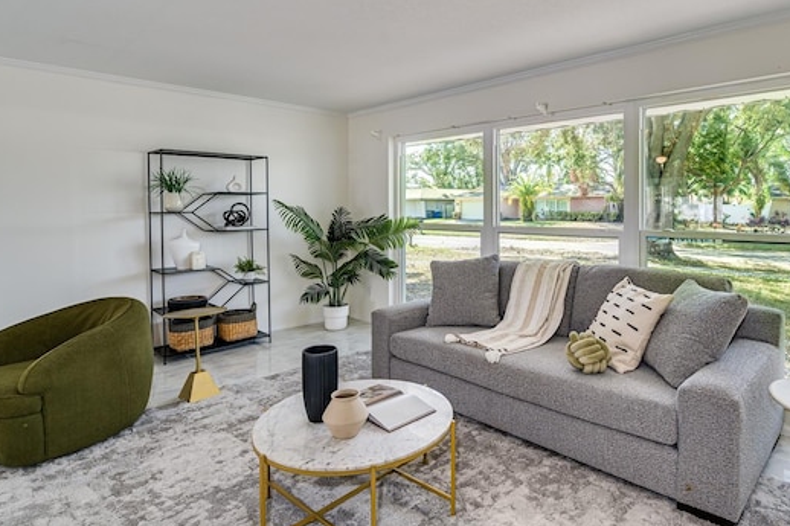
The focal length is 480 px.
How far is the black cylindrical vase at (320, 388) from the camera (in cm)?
192.3
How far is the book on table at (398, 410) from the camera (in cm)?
201.0
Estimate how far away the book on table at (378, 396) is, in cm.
219.3
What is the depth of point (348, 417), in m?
1.782
